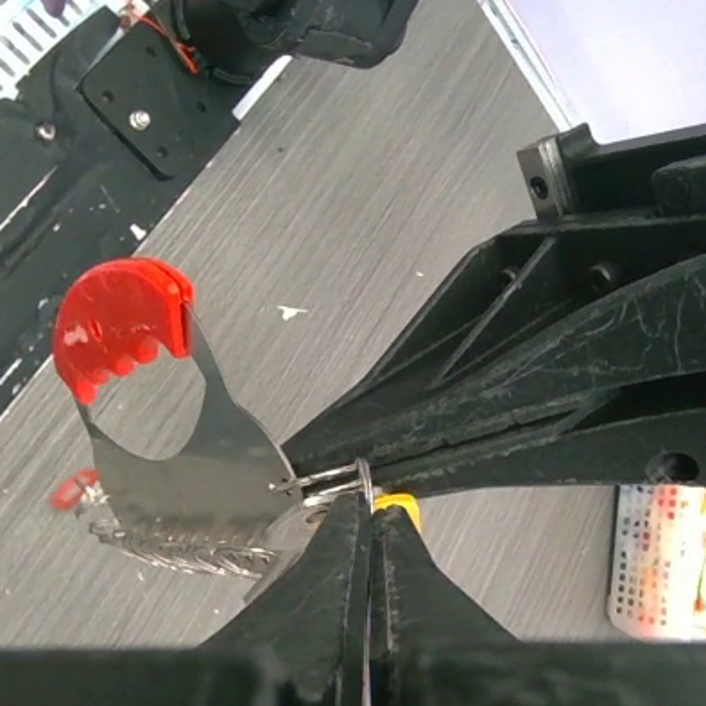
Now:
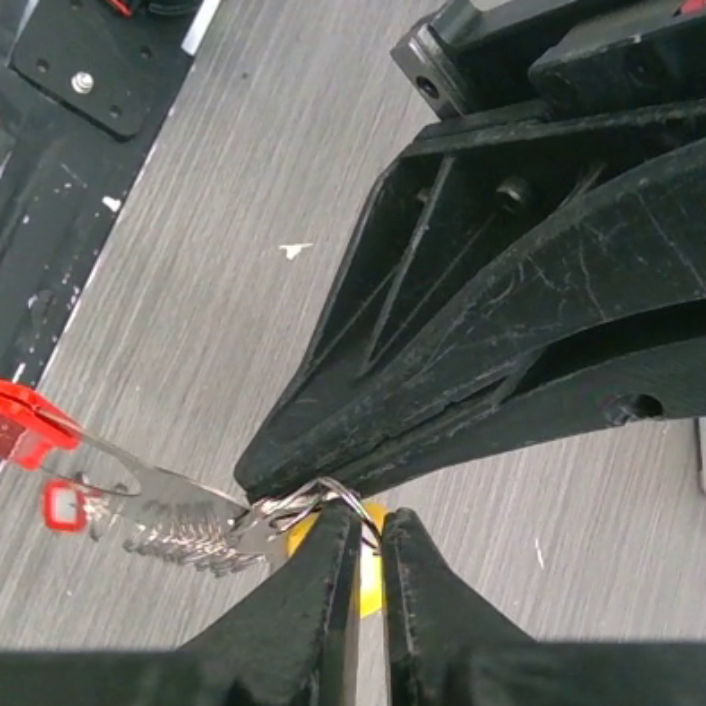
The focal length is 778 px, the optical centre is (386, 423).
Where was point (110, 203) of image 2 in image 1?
[136, 231]
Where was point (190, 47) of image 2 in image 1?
[239, 113]
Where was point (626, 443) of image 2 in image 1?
[548, 556]
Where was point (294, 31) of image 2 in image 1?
[331, 122]
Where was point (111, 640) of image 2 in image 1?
[37, 647]
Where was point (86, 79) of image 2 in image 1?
[144, 118]
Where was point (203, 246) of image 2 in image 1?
[210, 290]
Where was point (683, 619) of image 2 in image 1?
out of view
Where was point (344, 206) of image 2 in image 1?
[342, 284]
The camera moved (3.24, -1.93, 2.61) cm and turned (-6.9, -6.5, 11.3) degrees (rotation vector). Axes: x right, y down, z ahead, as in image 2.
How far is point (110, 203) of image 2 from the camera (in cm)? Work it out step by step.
Match in image 1: (136, 231)
Lens distortion: small
Without the rotation = (136, 231) rotated by (6.9, 6.5, -11.3) degrees = (182, 182)
Disparity in x = 182 − 110 = 72 px
Pixels from centre = 182 − 386 = -204 px
Depth = (focal length × move right − pixels from centre × move ahead) ÷ disparity = (778 × 3.24 − (-204) × 2.61) ÷ 72 = (2520.72 − (-532.44)) ÷ 72 = 3053.16 ÷ 72 = 42.4 cm
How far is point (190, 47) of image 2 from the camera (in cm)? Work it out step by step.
Match in image 1: (239, 113)
Lens distortion: small
Without the rotation = (239, 113) rotated by (6.9, 6.5, -11.3) degrees = (254, 35)
Disparity in x = 254 − 190 = 64 px
Pixels from centre = 254 − 386 = -132 px
Depth = (focal length × move right − pixels from centre × move ahead) ÷ disparity = (778 × 3.24 − (-132) × 2.61) ÷ 64 = (2520.72 − (-344.52)) ÷ 64 = 2865.24 ÷ 64 = 44.8 cm
